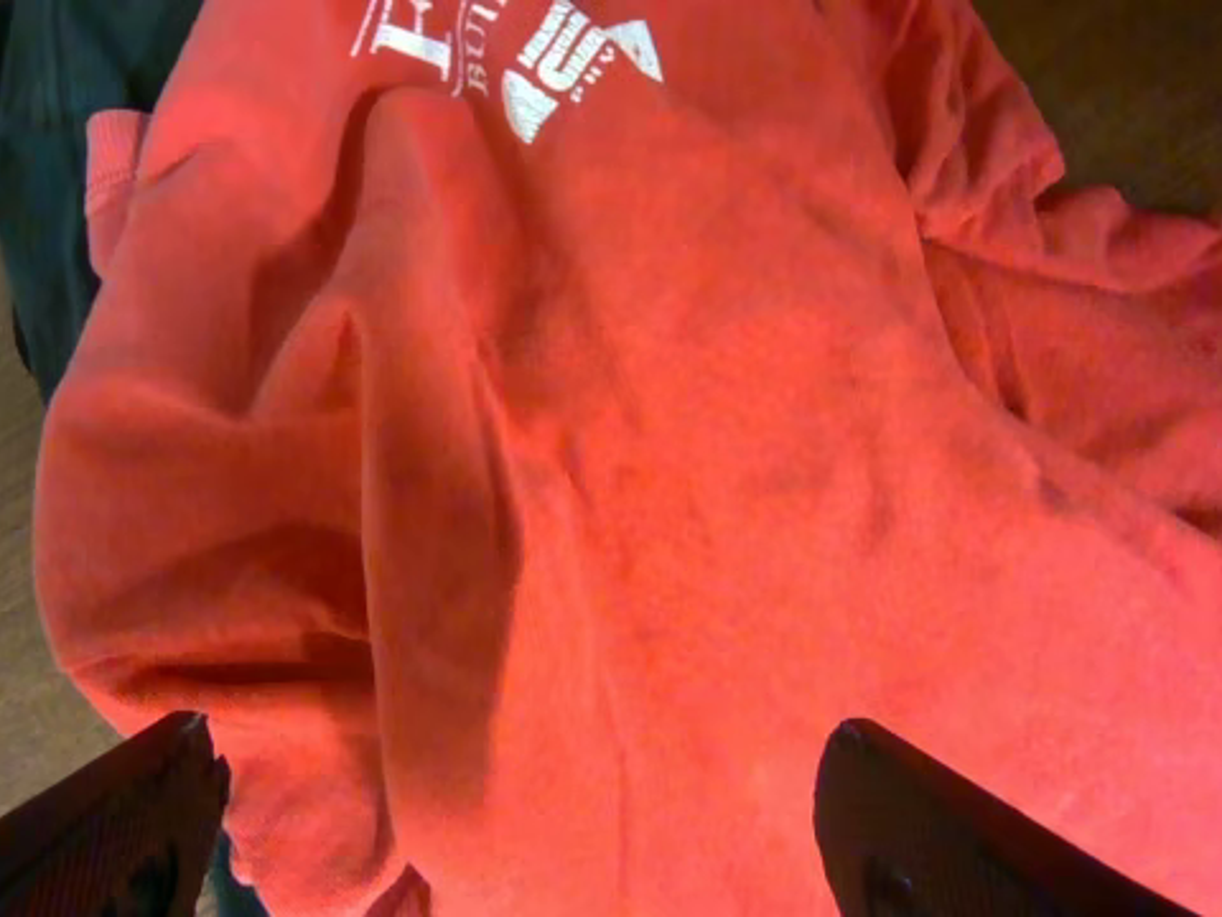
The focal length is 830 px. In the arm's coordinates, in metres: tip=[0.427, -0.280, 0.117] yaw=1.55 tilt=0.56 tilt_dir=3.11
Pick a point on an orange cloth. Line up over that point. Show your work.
Orange cloth: at (640, 431)
Where the gripper would land: (515, 687)
Gap right in the picture ≈ 0.025 m
Gap up in the picture ≈ 0.051 m
Picture right, in the arm's axes = (cos(yaw), sin(yaw)) = (cos(1.55), sin(1.55)) = (0.021, 1.000)
Picture up, in the arm's axes = (-sin(yaw), cos(yaw)) = (-1.000, 0.021)
Move = gap right × picture right + gap up × picture up = 0.025 × (0.021, 1.000) + 0.051 × (-1.000, 0.021) = (-0.050, 0.026) m
Target = tip + move = (0.427, -0.280) + (-0.050, 0.026) = (0.377, -0.254) m
Distance to move = √((-0.050)² + 0.026²) = 0.056 m
Lined up already (within 0.02 m)? 0.056 ≥ 0.02, so no
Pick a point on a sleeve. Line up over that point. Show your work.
Sleeve: at (1144, 322)
Where the gripper would land: (515, 687)
Gap right in the picture ≈ 0.162 m
Gap up in the picture ≈ 0.086 m
Picture right, in the arm's axes = (cos(yaw), sin(yaw)) = (cos(1.55), sin(1.55)) = (0.021, 1.000)
Picture up, in the arm's axes = (-sin(yaw), cos(yaw)) = (-1.000, 0.021)
Move = gap right × picture right + gap up × picture up = 0.162 × (0.021, 1.000) + 0.086 × (-1.000, 0.021) = (-0.083, 0.164) m
Target = tip + move = (0.427, -0.280) + (-0.083, 0.164) = (0.344, -0.116) m
Distance to move = √((-0.083)² + 0.164²) = 0.184 m
Lined up already (within 0.02 m)? 0.184 ≥ 0.02, so no
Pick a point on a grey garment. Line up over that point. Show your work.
Grey garment: at (92, 52)
Where the gripper would land: (515, 687)
Gap right in the picture ≈ -0.114 m
Gap up in the picture ≈ 0.157 m
Picture right, in the arm's axes = (cos(yaw), sin(yaw)) = (cos(1.55), sin(1.55)) = (0.021, 1.000)
Picture up, in the arm's axes = (-sin(yaw), cos(yaw)) = (-1.000, 0.021)
Move = gap right × picture right + gap up × picture up = -0.114 × (0.021, 1.000) + 0.157 × (-1.000, 0.021) = (-0.159, -0.111) m
Target = tip + move = (0.427, -0.280) + (-0.159, -0.111) = (0.268, -0.391) m
Distance to move = √((-0.159)² + (-0.111)²) = 0.194 m
Lined up already (within 0.02 m)? 0.194 ≥ 0.02, so no
